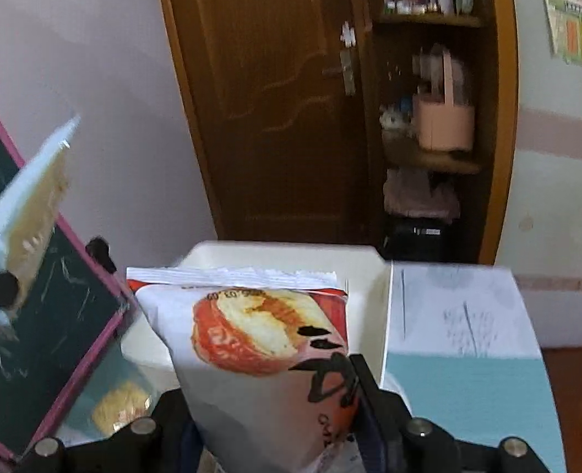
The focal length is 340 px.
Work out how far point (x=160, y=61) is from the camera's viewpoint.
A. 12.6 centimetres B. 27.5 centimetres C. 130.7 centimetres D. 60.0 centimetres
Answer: C
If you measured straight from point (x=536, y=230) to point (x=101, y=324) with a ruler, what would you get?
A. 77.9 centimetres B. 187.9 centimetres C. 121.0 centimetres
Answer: C
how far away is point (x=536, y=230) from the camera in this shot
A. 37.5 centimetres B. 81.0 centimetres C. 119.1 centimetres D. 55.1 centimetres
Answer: B
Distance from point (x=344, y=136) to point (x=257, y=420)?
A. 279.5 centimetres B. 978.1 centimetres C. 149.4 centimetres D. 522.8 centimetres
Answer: C
